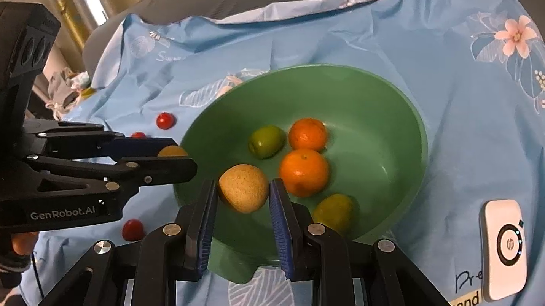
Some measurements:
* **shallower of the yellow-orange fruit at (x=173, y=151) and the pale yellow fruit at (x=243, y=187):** pale yellow fruit
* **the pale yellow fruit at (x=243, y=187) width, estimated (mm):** 26
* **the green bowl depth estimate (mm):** 180
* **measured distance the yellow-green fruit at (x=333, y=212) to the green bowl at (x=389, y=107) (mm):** 105
